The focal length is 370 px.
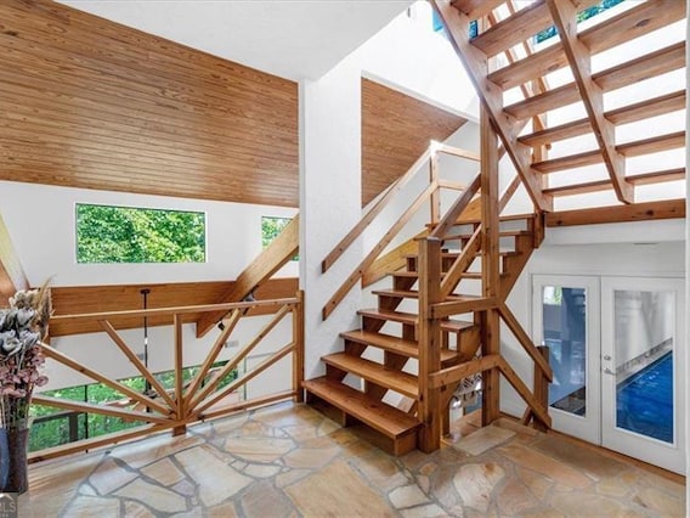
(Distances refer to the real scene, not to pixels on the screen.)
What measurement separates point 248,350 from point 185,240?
104 inches

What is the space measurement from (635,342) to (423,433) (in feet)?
9.81

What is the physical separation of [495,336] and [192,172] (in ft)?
12.2

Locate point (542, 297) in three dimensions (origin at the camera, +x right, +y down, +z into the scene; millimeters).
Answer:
(2380, 463, 4632)

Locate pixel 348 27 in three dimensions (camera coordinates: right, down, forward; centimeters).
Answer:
(2, -158, 255)

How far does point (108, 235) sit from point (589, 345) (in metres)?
5.74

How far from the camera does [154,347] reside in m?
5.36

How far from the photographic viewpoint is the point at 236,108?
149 inches

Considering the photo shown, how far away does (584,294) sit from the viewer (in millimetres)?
4303

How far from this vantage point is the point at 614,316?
4.11 m

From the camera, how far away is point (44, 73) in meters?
2.89

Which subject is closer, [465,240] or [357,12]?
[357,12]

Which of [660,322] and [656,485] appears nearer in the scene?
[656,485]

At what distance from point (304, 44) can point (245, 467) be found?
2.87 meters

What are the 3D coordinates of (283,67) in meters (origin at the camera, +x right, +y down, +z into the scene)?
(-0.50, -1.54, 3.00)

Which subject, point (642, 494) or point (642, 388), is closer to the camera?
point (642, 494)

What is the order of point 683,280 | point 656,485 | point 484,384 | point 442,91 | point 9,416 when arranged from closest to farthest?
1. point 9,416
2. point 656,485
3. point 484,384
4. point 683,280
5. point 442,91

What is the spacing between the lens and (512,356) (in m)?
4.88

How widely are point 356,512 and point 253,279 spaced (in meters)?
3.33

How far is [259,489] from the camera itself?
6.65ft

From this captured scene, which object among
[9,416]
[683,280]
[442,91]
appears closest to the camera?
[9,416]

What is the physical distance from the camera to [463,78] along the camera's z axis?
4632 millimetres

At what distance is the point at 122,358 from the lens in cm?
509
